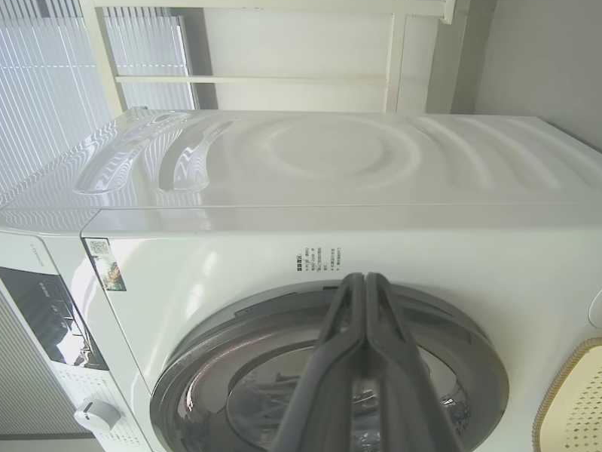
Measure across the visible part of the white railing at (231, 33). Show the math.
Actual span ≈ 90.2 cm
Opposite edges: (87, 33), (404, 33)
Span in pixels = 404 − 87 = 317 px
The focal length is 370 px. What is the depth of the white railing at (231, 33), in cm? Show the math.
Depth = focal length × actual span / span in pixels = 370 × 90.2 / 317 = 105.3 cm
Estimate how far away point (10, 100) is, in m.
1.196
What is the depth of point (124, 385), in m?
0.489
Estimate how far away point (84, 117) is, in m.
1.245
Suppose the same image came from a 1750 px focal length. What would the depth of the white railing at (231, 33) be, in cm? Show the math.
Depth = focal length × actual span / span in pixels = 1750 × 90.2 / 317 = 497.9 cm
